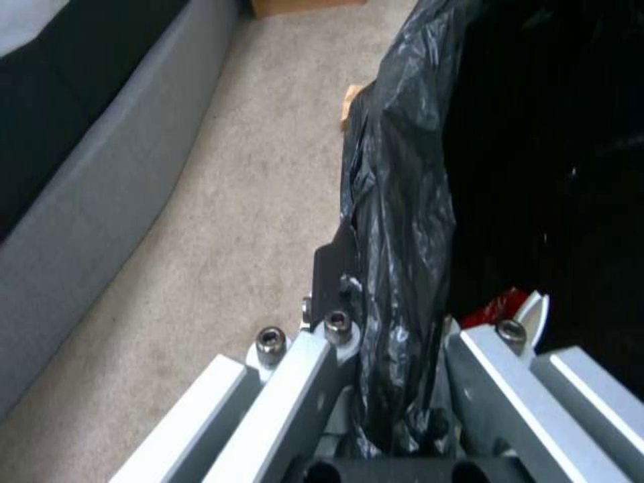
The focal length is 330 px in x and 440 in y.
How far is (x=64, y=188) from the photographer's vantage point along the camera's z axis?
525 mm

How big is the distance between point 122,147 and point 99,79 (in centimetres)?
9.4

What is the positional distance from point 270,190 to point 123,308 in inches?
12.26

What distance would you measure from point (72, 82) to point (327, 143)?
0.452 metres

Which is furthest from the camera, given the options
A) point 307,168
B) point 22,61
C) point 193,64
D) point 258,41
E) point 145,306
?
point 258,41

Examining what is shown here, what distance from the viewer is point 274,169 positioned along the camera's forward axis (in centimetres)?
68.3

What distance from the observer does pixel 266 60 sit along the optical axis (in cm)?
93.1

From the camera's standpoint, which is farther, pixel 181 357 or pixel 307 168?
pixel 307 168

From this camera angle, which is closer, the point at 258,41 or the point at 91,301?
the point at 91,301

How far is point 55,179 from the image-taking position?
0.520 meters

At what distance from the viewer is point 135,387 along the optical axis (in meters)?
0.496

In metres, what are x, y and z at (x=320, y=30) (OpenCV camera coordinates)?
(-0.002, -0.468, 0.951)

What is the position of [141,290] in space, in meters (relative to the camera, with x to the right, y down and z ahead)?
(-0.329, 0.063, 0.598)

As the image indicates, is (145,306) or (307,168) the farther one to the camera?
(307,168)

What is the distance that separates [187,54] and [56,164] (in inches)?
14.44

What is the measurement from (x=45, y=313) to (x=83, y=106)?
0.886 feet

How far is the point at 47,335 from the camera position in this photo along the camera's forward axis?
1.810 feet

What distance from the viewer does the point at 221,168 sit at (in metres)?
0.729

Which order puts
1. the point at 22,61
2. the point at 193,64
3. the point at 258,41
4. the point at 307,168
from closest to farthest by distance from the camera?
the point at 22,61
the point at 307,168
the point at 193,64
the point at 258,41

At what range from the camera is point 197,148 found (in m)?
0.788

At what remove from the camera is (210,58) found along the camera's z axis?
893mm

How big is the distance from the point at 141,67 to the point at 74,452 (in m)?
0.528

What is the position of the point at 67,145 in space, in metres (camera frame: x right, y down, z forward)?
(-0.419, -0.123, 0.535)
